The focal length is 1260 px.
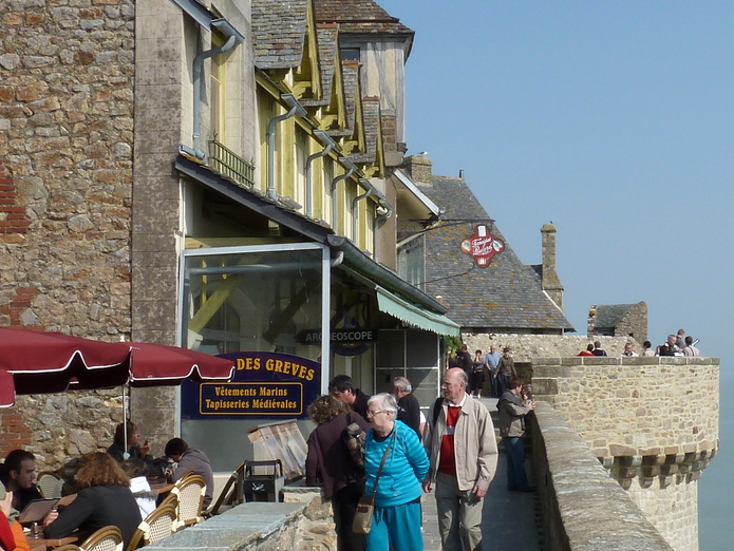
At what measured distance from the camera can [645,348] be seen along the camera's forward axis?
61741 millimetres

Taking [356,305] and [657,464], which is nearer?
[356,305]

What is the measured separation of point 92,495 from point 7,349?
6.18 ft

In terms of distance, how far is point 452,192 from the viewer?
47681 mm

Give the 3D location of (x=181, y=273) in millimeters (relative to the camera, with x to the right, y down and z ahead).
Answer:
(-1973, -15, 13505)

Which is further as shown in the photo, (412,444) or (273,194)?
(273,194)

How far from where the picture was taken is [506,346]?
130ft

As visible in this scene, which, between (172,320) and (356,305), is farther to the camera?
(356,305)

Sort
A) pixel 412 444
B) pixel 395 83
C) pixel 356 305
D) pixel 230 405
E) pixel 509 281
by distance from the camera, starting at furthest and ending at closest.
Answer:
pixel 509 281
pixel 395 83
pixel 356 305
pixel 230 405
pixel 412 444

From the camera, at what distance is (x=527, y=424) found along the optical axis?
64.9 ft

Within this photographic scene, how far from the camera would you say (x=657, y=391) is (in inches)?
1121

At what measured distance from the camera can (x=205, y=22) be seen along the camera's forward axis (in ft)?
46.4

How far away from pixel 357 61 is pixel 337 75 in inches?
223

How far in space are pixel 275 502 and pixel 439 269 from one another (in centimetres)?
3517

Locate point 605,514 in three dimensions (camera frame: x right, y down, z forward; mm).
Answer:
(1219, 1221, 6380)

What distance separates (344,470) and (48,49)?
275 inches

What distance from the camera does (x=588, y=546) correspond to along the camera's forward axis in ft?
17.5

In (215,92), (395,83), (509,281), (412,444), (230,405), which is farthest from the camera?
(509,281)

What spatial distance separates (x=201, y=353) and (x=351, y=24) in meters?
18.1

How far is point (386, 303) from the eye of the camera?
15178mm

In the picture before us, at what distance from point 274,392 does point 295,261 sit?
1517mm

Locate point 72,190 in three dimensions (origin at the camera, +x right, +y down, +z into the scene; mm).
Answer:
(-3168, -914, 13726)

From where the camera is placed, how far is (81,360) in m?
9.72
